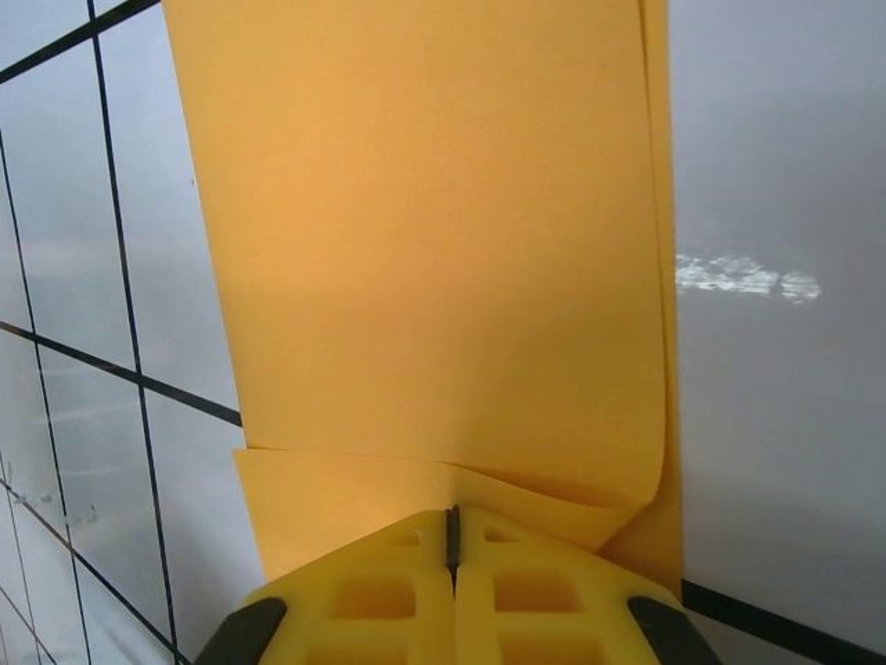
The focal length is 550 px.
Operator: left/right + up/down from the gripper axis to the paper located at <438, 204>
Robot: 0.003 m to the left and 0.053 m up.
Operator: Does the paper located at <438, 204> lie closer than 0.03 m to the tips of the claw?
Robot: No.
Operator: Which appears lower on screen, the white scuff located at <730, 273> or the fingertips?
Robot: The fingertips.
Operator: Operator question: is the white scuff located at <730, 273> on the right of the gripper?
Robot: Yes.
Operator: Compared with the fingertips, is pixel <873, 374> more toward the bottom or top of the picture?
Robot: Top.
